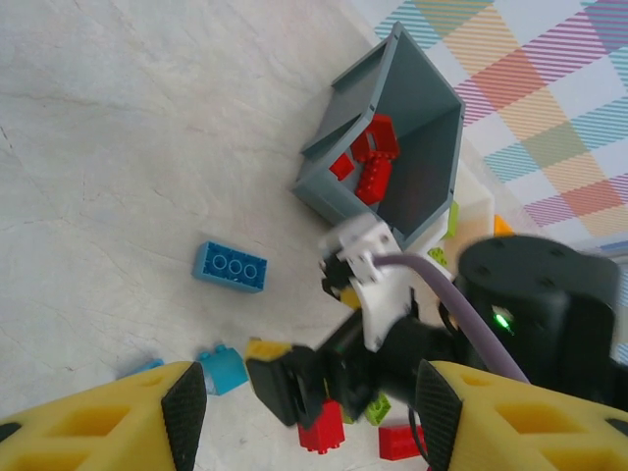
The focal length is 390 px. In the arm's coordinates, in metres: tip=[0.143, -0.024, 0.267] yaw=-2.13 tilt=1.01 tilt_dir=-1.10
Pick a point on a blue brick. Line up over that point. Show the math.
Blue brick: at (223, 265)
Going straight down, the gripper lands at: (85, 381)
Error right in the image ~ 0.090 m
Error up in the image ~ 0.098 m
Image right, in the arm's axes = (cos(yaw), sin(yaw)) = (cos(-2.13), sin(-2.13)) = (-0.531, -0.848)
Image up, in the arm's axes = (-sin(yaw), cos(yaw)) = (0.848, -0.531)
Move = error right * image right + error up * image up = 0.090 * (-0.531, -0.848) + 0.098 * (0.848, -0.531) = (0.035, -0.128) m
New position = tip + move = (0.143, -0.024) + (0.035, -0.128) = (0.178, -0.152) m
Length of the move = sqrt(0.035**2 + (-0.128)**2) = 0.133 m
Lined up before the move (within 0.02 m)? 0.133 >= 0.02, so no
